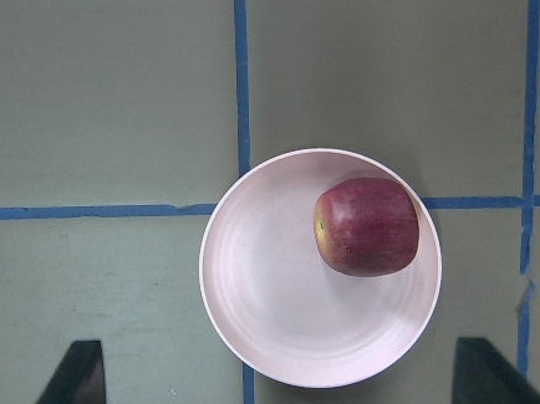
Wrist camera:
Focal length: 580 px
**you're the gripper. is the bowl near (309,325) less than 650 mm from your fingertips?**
yes

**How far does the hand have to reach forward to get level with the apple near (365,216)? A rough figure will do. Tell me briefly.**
262 mm ahead.

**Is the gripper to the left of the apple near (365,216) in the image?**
yes

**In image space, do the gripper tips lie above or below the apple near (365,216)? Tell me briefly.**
In the image, the gripper tips are below the apple near (365,216).

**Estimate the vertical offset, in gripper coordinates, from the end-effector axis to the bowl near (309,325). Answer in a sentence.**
Go 126 mm down.

